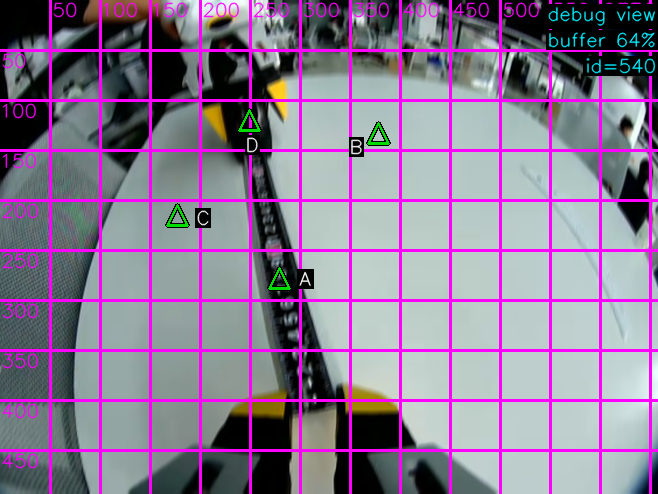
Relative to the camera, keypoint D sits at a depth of 227 mm.
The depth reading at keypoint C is 200 mm.
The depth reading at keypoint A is 152 mm.
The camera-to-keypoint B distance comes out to 281 mm.
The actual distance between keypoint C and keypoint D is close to 121 mm.
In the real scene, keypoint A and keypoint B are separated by 226 mm, point to point.
